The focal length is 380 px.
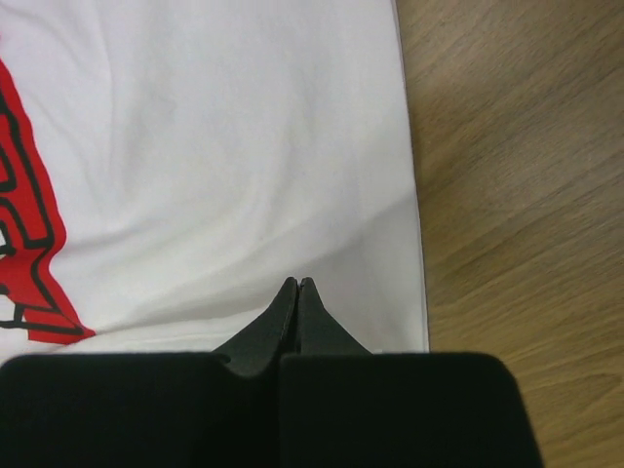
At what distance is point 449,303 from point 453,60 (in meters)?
0.11

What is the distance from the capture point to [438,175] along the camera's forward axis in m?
0.17

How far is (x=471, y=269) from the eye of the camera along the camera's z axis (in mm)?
176

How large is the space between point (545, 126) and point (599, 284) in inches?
2.84

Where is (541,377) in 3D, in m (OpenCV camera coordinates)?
(0.110, 0.068, 0.183)

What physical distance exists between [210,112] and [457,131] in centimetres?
11.6

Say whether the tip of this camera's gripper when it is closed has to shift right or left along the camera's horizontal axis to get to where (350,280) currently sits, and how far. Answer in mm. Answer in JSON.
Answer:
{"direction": "right", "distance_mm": 24}

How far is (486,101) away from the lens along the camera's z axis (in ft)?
0.50

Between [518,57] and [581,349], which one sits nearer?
[518,57]

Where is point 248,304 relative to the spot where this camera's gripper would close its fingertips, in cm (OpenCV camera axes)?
(-3.2, 1.9, 6.9)

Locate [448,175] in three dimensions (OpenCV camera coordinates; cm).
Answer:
(5.8, -2.6, 16.6)

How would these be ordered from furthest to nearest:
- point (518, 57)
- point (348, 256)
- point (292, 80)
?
point (348, 256), point (292, 80), point (518, 57)

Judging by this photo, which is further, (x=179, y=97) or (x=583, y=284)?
(x=179, y=97)

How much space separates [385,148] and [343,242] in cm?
4.9

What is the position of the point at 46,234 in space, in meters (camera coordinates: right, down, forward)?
(-0.174, -0.001, 0.245)

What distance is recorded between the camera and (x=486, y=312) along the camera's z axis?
180mm

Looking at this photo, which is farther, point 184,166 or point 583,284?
point 184,166

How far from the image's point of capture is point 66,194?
230 mm

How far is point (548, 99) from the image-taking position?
14.6 cm

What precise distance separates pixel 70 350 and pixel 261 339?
0.838 feet

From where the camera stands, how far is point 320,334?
9.0 centimetres

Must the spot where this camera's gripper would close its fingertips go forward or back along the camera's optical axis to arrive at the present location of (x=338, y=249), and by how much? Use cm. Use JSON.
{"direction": "forward", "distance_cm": 4.2}

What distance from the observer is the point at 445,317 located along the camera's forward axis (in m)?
0.19

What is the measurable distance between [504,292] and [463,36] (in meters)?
0.11

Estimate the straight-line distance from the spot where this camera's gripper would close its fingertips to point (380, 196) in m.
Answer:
0.06

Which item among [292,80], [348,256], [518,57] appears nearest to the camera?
[518,57]

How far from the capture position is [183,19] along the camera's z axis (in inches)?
6.93
